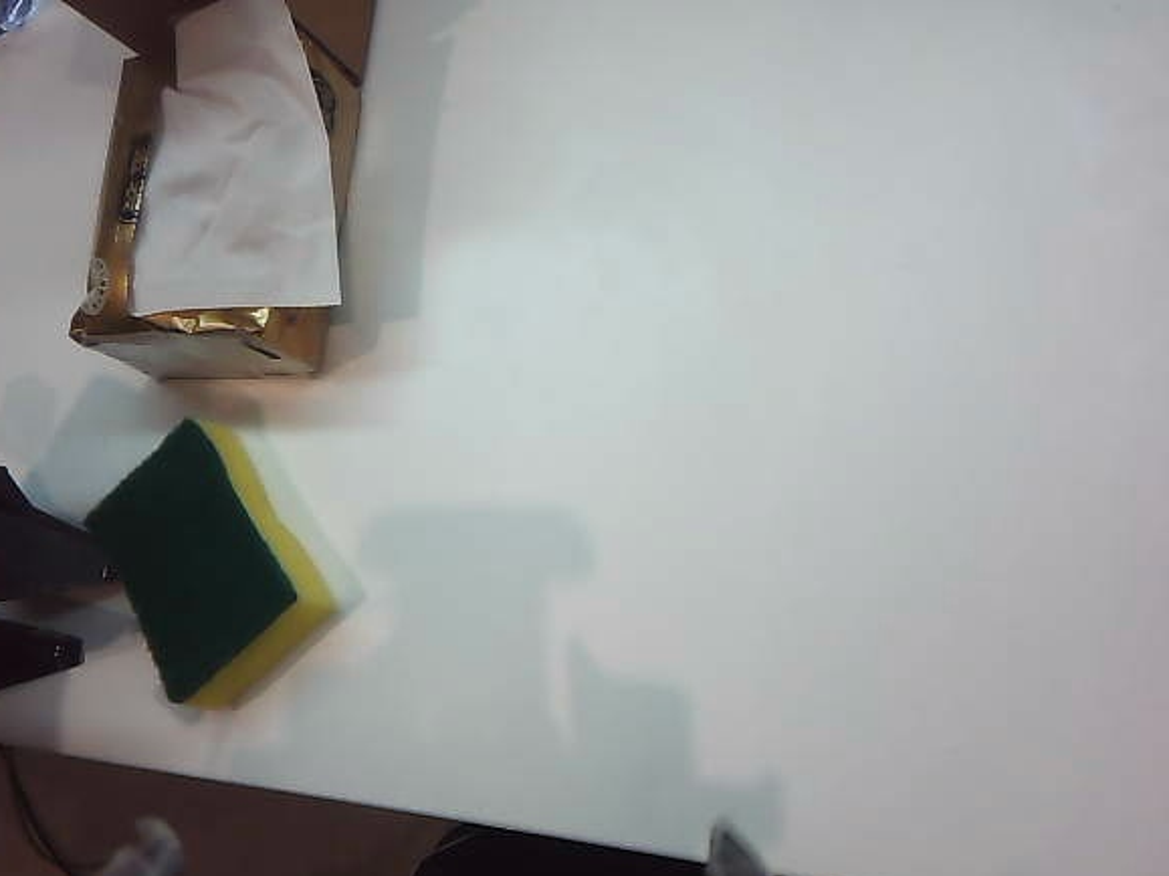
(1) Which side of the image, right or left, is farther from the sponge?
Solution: right
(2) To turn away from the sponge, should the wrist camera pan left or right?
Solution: right
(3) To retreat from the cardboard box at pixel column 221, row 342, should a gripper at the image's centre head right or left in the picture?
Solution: right
